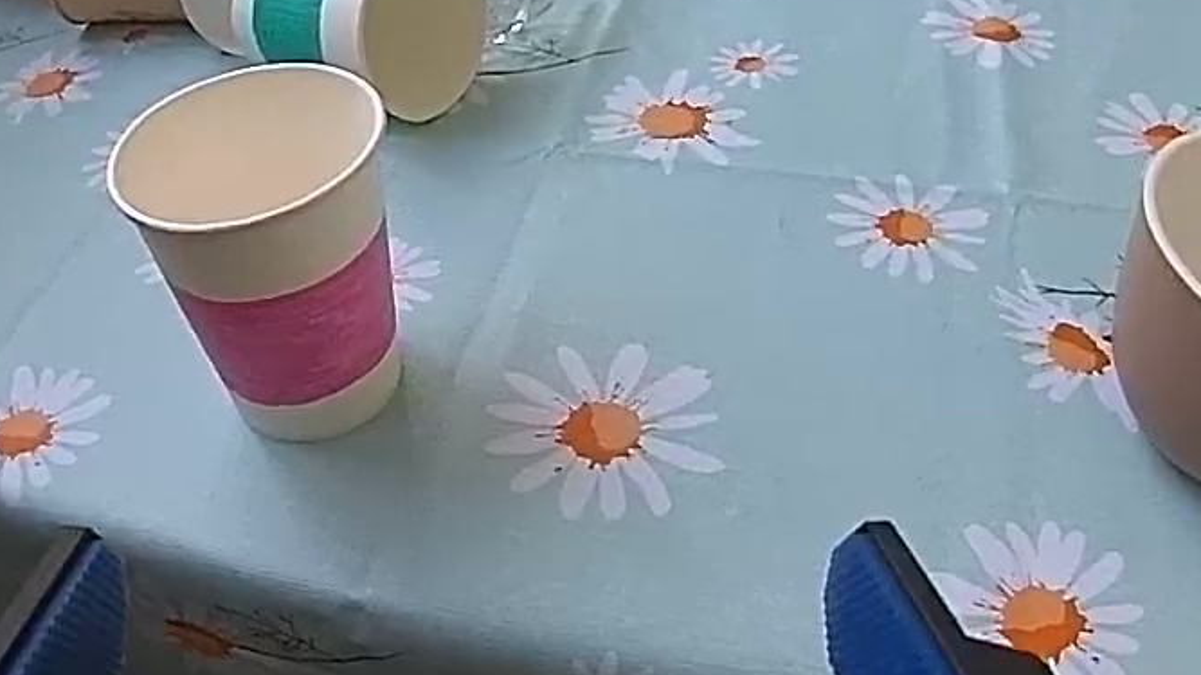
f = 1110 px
is the red-banded cup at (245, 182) more than 0.031 meters across
[A] Yes [B] No
Answer: [A]
If we moved the red-banded cup instead of the camera, which way sideways would it need to go to be horizontally centred in the photo?
[A] left [B] right
Answer: [B]
